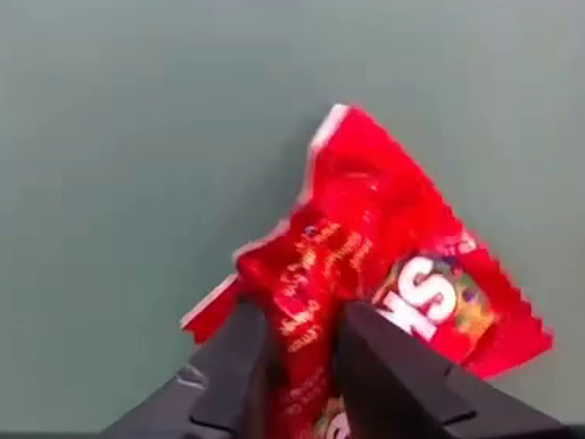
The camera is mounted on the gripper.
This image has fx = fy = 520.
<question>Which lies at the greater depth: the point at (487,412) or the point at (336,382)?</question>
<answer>point at (336,382)</answer>
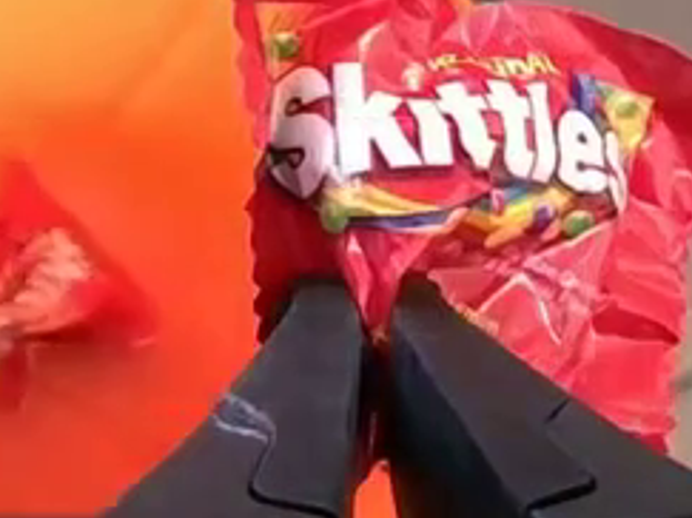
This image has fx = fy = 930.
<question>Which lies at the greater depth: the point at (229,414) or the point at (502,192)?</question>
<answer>point at (502,192)</answer>
